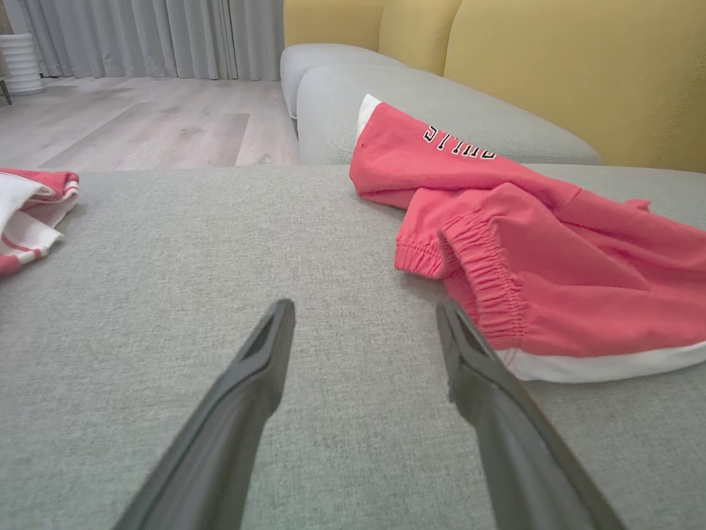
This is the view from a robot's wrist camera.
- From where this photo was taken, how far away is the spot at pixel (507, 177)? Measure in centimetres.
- approximately 22.9 cm
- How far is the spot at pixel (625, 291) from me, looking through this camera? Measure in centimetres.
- approximately 17.9 cm
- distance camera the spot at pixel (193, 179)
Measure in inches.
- approximately 13.9 in
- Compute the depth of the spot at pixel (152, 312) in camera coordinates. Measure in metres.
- approximately 0.191 m
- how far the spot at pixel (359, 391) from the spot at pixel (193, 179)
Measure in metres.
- approximately 0.286 m
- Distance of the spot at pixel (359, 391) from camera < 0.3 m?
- yes
